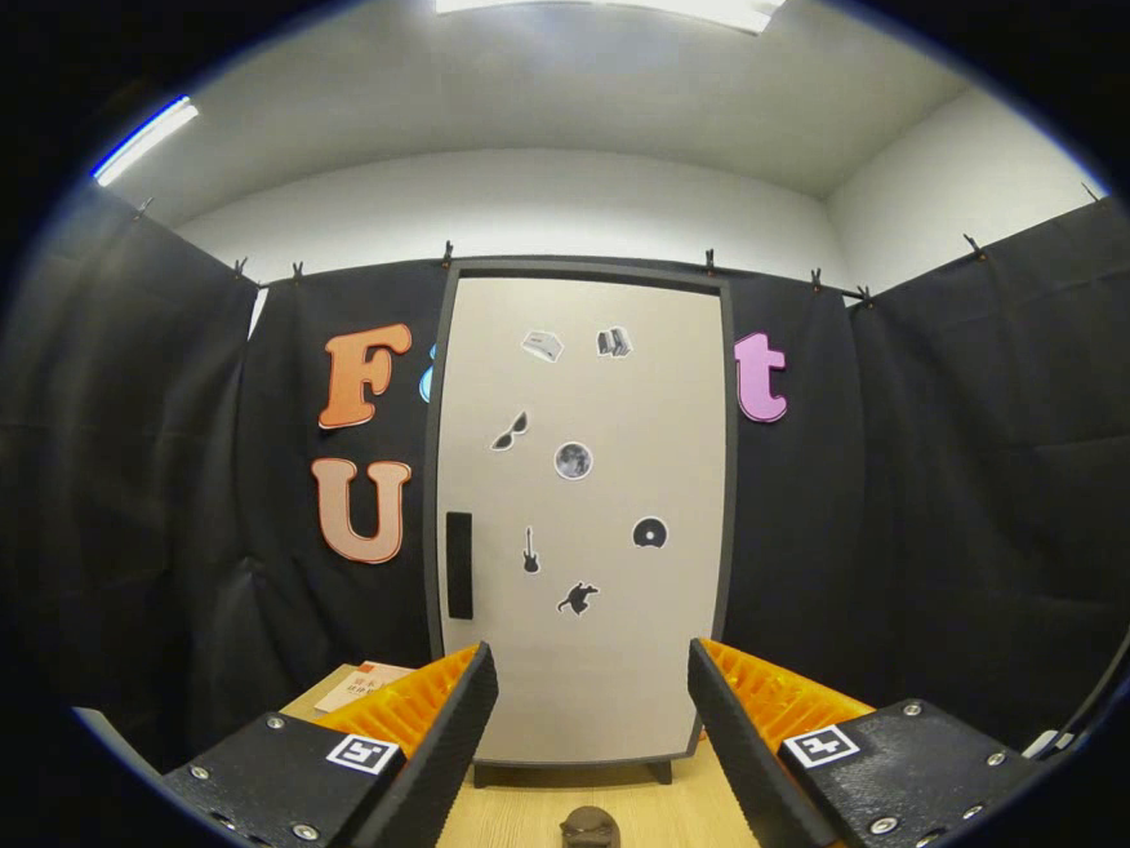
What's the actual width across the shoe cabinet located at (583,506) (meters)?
around 0.355m
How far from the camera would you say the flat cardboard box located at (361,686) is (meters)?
around 0.613m
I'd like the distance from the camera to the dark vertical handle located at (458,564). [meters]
around 0.437m
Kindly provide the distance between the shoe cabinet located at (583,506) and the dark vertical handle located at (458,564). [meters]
around 0.157m
